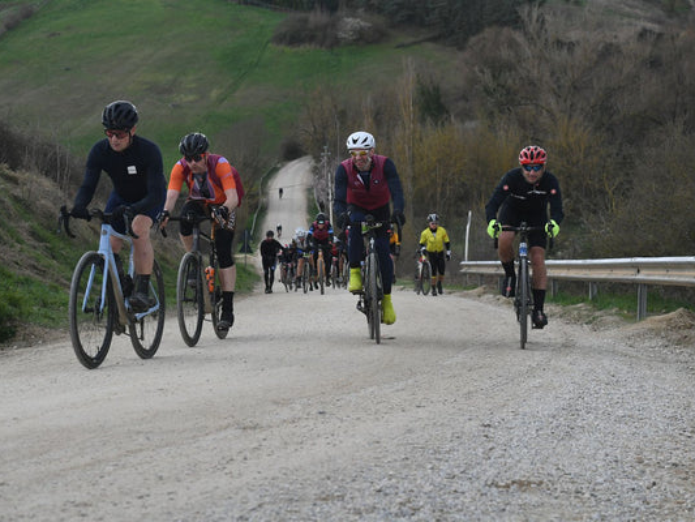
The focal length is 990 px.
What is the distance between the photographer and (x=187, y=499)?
384 cm

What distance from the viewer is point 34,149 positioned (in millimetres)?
25722

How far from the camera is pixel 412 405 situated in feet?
20.2

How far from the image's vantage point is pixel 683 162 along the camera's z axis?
2563 cm

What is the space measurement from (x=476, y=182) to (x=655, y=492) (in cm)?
5778

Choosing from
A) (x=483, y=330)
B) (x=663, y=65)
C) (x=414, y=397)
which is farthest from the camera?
(x=663, y=65)

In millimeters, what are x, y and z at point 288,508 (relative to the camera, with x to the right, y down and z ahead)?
(-223, 940, 3768)

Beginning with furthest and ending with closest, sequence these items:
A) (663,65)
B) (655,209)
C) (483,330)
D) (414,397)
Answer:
(663,65) > (655,209) > (483,330) > (414,397)

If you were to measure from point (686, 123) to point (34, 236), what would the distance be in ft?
142

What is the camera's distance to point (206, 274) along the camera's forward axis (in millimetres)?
10930

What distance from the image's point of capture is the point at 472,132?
217 feet

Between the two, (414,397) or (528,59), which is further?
(528,59)

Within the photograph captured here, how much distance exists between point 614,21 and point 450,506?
58709mm

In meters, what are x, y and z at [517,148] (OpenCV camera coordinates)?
(10.43, -6.94, 60.77)

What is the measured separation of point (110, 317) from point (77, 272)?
1.86ft

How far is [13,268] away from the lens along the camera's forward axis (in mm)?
15827

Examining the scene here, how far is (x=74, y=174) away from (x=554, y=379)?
24.0 meters

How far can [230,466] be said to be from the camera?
437 centimetres

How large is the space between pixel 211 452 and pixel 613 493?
183 centimetres

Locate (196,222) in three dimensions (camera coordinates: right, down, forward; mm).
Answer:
(-1615, -411, 10587)

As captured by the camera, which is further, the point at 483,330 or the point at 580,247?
the point at 580,247

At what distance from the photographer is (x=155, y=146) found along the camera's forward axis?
28.8ft

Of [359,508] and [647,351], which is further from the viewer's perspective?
[647,351]
